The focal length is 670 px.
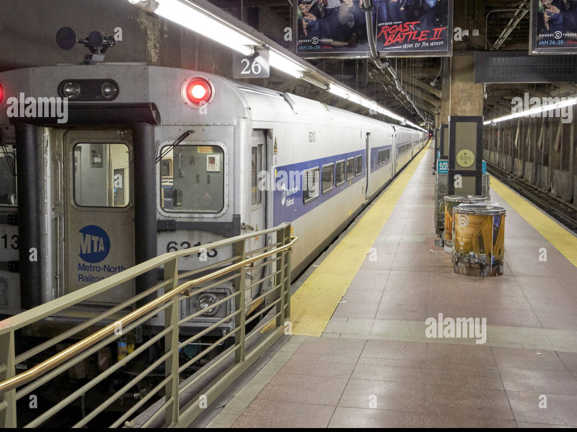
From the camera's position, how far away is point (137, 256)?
6041mm

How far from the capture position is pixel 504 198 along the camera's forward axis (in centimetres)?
2023

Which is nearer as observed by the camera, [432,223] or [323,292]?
[323,292]

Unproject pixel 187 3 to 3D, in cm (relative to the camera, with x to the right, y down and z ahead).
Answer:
(-67, -142, 442)

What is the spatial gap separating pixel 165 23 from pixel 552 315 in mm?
9014

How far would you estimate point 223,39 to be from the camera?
5.88 metres

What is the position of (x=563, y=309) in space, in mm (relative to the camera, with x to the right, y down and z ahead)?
(3146, 1065, 7621)

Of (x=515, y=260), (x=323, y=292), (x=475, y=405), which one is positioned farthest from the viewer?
(x=515, y=260)

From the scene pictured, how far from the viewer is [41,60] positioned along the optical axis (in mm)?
9304

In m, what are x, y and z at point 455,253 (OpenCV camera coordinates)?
(2.41, 0.54, 9.62)

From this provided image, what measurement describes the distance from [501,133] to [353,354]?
44822mm

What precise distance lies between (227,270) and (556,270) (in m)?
6.41

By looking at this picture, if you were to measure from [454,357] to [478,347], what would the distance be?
0.45 m

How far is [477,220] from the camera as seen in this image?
9.27m

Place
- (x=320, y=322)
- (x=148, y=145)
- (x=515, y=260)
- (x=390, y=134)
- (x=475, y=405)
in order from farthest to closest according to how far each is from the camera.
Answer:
(x=390, y=134), (x=515, y=260), (x=320, y=322), (x=148, y=145), (x=475, y=405)

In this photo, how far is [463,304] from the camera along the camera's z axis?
7.84 meters

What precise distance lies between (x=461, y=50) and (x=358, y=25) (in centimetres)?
445

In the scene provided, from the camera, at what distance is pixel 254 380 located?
17.4ft

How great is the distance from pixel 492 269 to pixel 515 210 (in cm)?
858

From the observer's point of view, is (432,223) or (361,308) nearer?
(361,308)

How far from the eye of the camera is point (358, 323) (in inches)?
278

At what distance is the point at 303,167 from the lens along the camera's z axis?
9321 millimetres

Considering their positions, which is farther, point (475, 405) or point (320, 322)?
point (320, 322)
